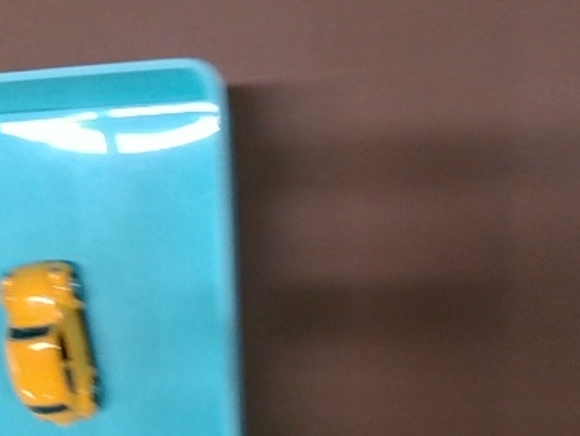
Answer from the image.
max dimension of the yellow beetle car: 10 cm
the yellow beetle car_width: 5 cm
